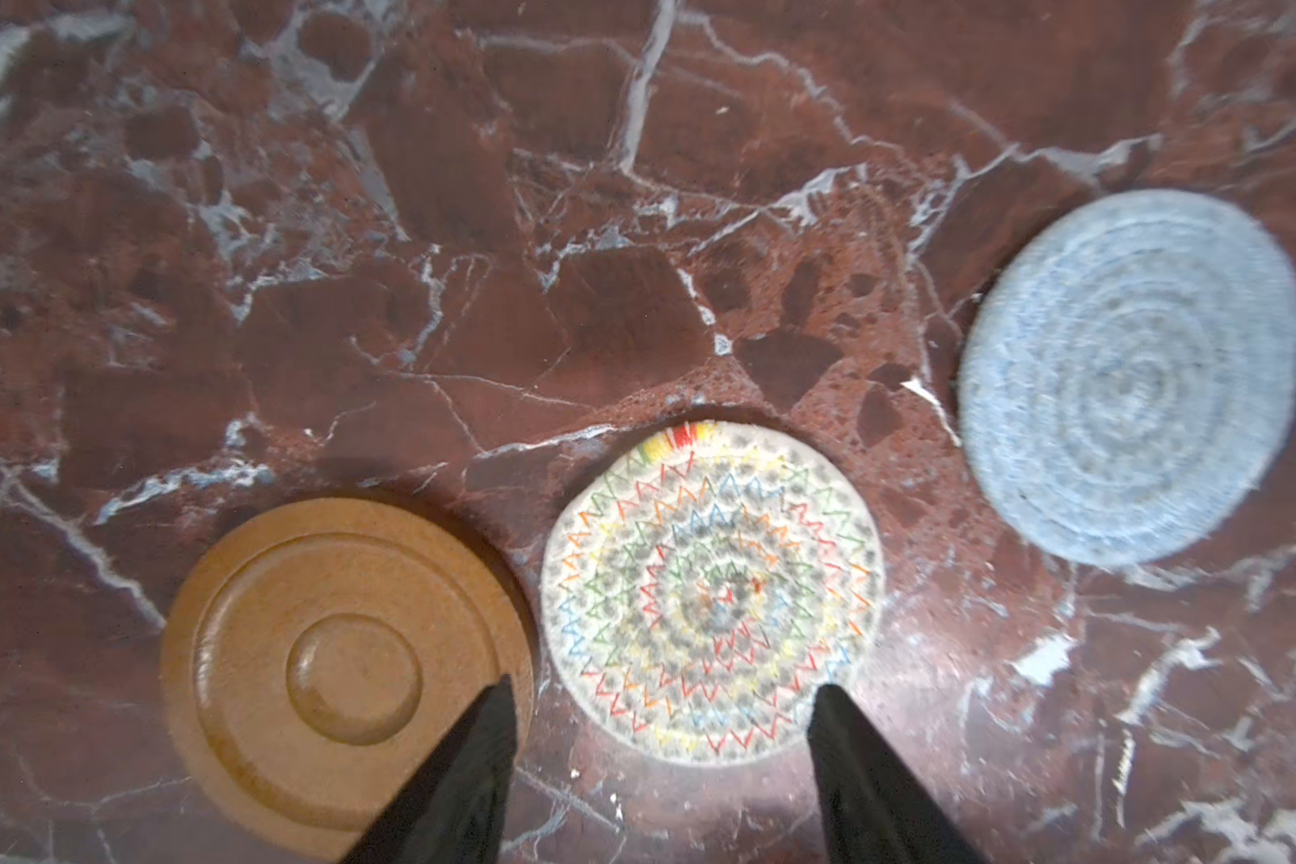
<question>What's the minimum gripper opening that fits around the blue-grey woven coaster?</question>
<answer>112 mm</answer>
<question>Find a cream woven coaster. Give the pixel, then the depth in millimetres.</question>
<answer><714, 590>, 166 mm</answer>
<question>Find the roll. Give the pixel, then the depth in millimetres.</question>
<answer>I can't tell, because I don't see any roll.</answer>
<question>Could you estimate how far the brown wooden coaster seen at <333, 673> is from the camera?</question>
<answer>163 mm</answer>
